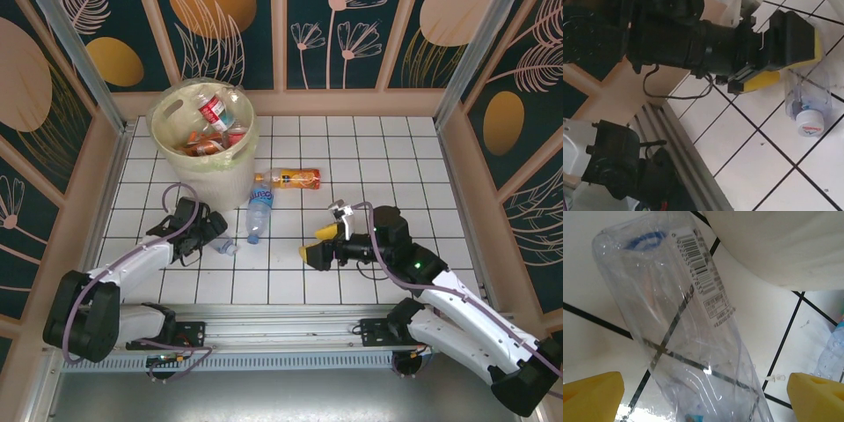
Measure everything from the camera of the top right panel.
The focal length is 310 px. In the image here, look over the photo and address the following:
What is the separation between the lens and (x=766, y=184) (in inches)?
15.08

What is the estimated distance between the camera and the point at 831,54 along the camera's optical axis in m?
0.434

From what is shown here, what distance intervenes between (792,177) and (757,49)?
15.6cm

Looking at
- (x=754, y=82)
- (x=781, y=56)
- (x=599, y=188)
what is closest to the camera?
(x=781, y=56)

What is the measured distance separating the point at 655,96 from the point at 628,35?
48.5 centimetres

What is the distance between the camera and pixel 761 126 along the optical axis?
45.1 cm

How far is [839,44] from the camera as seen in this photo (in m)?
0.434

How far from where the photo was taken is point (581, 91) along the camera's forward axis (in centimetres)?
73.6

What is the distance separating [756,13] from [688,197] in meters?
0.400

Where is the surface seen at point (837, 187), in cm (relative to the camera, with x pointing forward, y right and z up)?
(31.3, 14.2, -8.7)

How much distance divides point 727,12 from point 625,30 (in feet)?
0.456

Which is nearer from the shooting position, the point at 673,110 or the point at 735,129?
the point at 735,129

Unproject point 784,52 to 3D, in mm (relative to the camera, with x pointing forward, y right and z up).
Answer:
(324, 84, 55)

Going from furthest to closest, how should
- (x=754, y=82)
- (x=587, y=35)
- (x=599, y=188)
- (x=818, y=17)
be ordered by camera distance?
(x=599, y=188)
(x=818, y=17)
(x=754, y=82)
(x=587, y=35)

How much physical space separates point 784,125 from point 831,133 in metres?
0.075

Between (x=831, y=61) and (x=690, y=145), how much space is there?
27.1 centimetres

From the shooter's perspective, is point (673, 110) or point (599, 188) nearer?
point (673, 110)

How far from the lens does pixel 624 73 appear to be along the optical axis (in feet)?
2.466

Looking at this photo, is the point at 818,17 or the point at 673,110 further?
the point at 673,110

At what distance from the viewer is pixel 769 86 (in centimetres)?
49.2

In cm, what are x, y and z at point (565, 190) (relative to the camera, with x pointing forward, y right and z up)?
(77.0, -32.6, -20.3)

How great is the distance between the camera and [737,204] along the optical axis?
1.306 feet

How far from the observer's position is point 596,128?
44.4 cm
